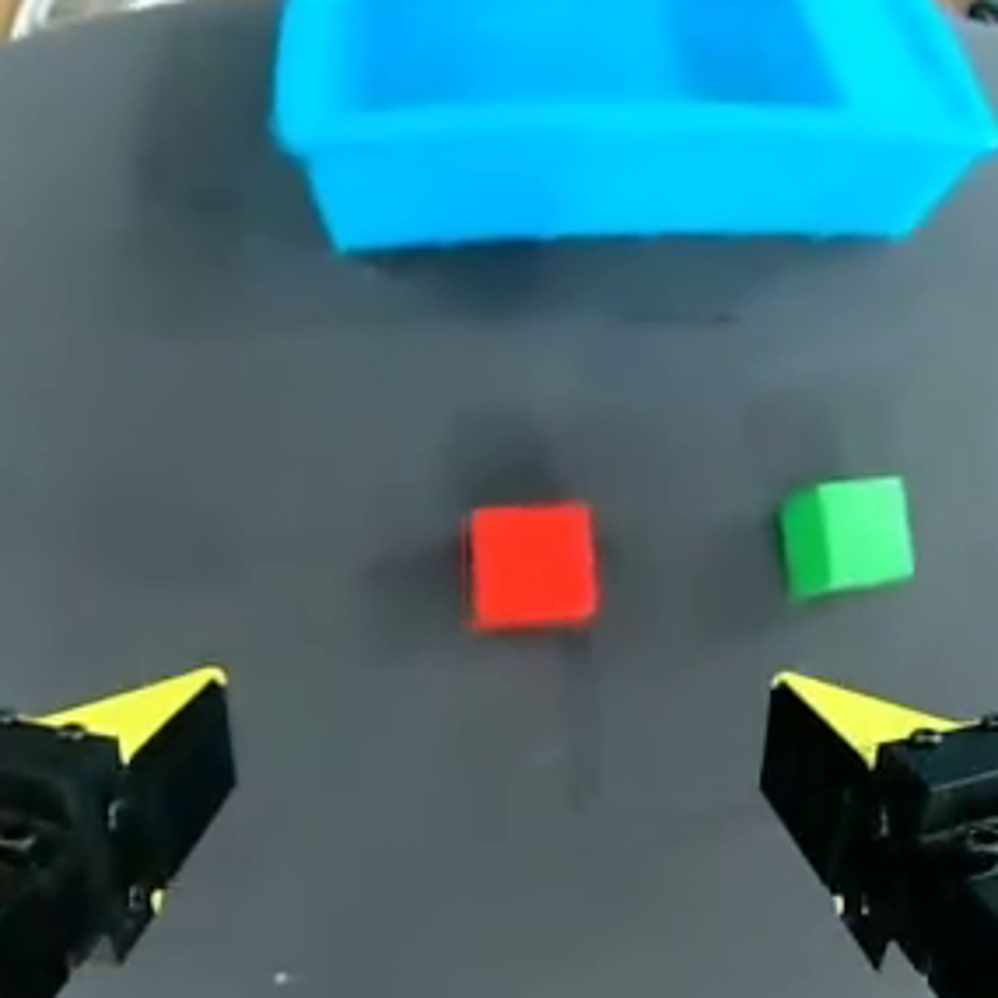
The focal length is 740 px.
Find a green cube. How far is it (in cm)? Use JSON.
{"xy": [849, 541], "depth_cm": 19.3}
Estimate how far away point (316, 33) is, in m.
0.201
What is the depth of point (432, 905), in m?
0.184
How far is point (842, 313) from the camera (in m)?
0.247
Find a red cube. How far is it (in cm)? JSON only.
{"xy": [534, 565], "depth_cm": 18.9}
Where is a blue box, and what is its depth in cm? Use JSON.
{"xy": [400, 152], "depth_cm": 19.8}
